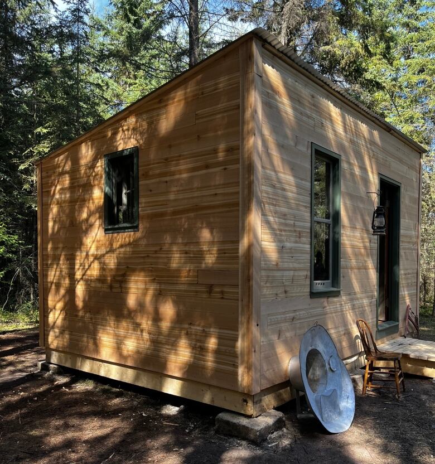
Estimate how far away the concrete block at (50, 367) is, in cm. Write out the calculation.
Opposite edges: (37, 365), (63, 370)
Physical size ≈ 41.1 cm
Apparent size = √((63 - 37)² + (370 - 365)²) = 26 px
Focal length ≈ 410 px
Depth = focal length × physical size / apparent size = 410 × 41.1 / 26 = 648.1 cm
